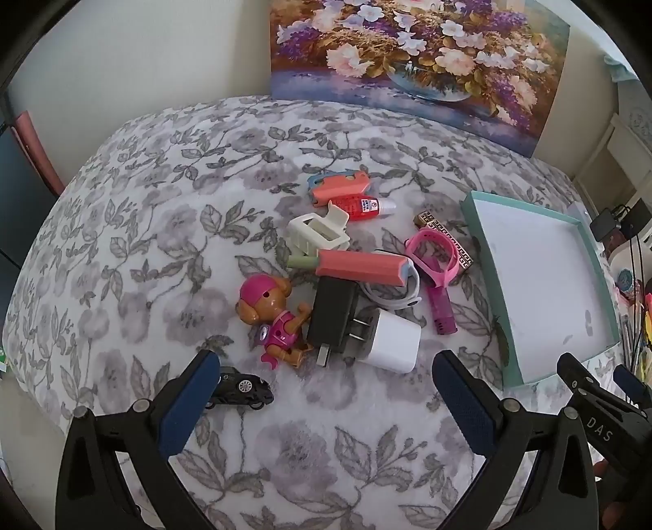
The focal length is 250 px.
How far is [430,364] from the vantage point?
0.657 feet

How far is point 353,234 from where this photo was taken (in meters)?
0.259

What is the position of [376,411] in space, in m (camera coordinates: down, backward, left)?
(0.107, -0.183, -0.042)

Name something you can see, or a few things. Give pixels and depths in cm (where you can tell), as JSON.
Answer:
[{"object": "coral pen-like case", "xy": [363, 265], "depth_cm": 17.7}, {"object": "black charger", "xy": [332, 316], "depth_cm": 18.0}, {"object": "red bottle", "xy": [361, 206], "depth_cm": 25.4}, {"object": "black toy car", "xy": [241, 387], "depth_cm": 15.9}, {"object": "pink band", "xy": [434, 255]}, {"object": "cream clip", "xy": [316, 232], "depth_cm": 22.2}]

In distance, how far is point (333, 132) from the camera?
1.137 ft

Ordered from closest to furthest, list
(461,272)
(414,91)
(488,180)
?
(461,272), (488,180), (414,91)

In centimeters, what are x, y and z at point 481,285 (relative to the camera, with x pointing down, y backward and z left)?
(0.6, -23.6, -17.1)

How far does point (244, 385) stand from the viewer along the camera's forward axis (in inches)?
6.30

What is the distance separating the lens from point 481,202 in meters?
0.268

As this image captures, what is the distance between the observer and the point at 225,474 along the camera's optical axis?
0.151 m

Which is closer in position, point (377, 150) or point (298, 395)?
point (298, 395)

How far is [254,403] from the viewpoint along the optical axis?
0.167 m

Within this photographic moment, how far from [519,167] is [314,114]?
0.421 meters

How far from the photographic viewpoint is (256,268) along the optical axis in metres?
0.238

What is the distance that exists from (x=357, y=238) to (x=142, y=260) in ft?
0.825

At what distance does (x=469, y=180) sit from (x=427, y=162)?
7.2cm

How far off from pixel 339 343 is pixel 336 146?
28.6 centimetres

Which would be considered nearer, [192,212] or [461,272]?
[461,272]
